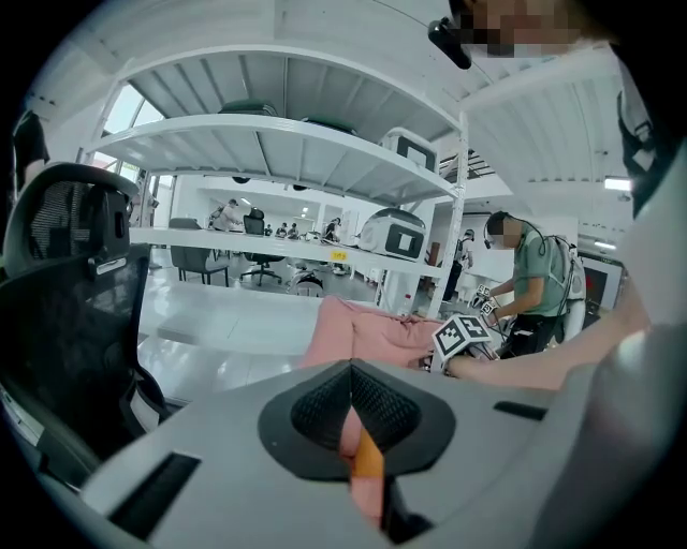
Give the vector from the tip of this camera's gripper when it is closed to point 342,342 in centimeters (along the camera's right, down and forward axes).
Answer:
(-1.8, 16.0, 38.1)

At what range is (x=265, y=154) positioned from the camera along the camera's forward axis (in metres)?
0.642

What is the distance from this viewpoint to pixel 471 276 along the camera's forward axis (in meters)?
3.401

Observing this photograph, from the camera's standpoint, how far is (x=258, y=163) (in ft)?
2.445

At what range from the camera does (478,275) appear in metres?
3.251

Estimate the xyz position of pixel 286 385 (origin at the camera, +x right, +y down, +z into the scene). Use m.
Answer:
(-0.032, 0.058, 0.073)

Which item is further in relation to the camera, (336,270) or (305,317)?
(336,270)

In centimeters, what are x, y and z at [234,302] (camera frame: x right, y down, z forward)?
(-63.8, 15.8, 81.4)

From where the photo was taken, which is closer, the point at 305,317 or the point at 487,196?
the point at 305,317

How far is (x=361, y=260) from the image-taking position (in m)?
0.600

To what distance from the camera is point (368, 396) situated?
0.278ft

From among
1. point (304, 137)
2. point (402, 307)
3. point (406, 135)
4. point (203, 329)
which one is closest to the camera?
point (304, 137)

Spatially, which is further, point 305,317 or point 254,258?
point 254,258

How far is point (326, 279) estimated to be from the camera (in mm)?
3610

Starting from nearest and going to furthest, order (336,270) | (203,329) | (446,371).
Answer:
(446,371) → (203,329) → (336,270)

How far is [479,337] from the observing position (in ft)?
0.745

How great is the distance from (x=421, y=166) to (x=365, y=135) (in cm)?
66.7

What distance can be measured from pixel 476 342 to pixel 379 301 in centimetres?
115.0

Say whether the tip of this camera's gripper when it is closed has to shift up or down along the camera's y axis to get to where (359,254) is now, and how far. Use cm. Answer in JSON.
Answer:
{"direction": "up", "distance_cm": 13.1}

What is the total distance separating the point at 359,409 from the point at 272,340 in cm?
62.2

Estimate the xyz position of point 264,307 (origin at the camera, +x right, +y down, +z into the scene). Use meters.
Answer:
(-0.468, 0.183, 0.865)

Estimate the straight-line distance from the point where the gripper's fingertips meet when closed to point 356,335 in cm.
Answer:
44.3

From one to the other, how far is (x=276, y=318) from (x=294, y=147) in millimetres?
808

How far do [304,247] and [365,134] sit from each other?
1.022 meters

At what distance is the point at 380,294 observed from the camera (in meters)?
1.355

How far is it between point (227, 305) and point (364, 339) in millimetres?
757

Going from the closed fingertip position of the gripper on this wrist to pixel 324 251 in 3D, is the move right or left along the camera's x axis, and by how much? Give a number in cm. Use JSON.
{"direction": "left", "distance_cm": 8.2}
